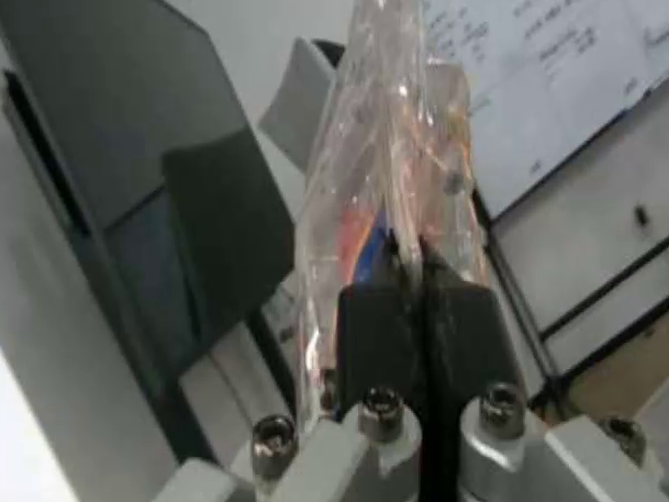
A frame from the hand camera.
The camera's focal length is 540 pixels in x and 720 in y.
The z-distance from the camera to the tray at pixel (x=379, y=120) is 0.15 meters.
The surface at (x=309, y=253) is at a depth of 0.16 meters.
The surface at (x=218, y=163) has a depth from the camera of 1.32 meters.
